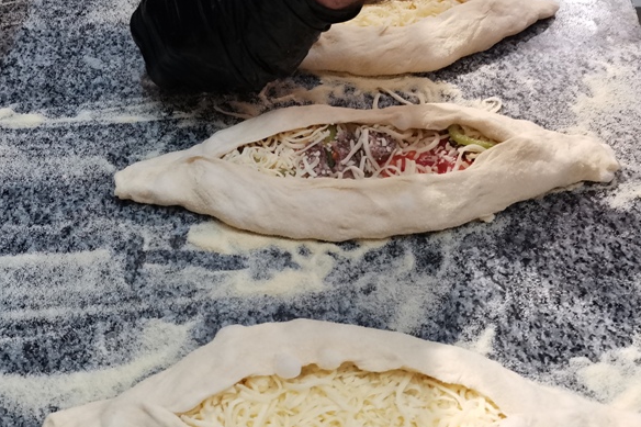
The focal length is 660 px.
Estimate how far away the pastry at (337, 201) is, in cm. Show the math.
Opposite edges: (115, 173), (614, 173)
Actual size ≈ 30.5 cm
Size in pixels = 614 - 115 = 499 px
Distance = focal length · actual size / size in pixels = 660 · 30.5 / 499 = 40.3 cm
